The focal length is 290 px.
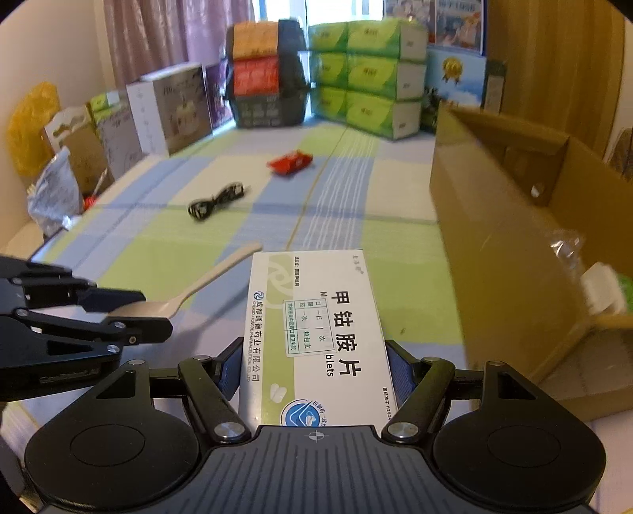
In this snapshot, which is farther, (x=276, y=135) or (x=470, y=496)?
(x=276, y=135)

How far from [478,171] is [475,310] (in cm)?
10.3

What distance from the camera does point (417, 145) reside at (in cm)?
51.0

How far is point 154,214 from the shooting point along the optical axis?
1.241ft

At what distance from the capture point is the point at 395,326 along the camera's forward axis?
231mm

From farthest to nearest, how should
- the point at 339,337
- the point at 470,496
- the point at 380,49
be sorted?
the point at 380,49
the point at 339,337
the point at 470,496

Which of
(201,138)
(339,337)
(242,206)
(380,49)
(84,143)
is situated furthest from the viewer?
(84,143)

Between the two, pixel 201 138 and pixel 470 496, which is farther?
pixel 201 138

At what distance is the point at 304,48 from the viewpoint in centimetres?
49.9

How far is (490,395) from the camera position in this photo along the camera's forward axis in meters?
0.07

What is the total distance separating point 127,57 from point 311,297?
208.0cm

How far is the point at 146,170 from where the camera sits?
0.50 meters

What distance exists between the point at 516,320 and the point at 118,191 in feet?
1.99

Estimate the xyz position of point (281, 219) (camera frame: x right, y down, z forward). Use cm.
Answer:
(-4.1, -6.5, 34.7)

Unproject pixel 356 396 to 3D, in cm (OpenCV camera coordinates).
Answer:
(1.6, 4.8, 10.8)

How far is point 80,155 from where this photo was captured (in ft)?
2.83

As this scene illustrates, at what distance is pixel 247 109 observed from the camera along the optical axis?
57.2 centimetres

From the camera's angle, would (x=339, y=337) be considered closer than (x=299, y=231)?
Yes

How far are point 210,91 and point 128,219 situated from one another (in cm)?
38.9

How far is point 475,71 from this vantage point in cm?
39.6

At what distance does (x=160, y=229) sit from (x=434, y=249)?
1.099 ft

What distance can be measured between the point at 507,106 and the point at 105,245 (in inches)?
35.08

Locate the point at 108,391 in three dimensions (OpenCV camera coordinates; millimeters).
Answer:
(-59, 33, 63)
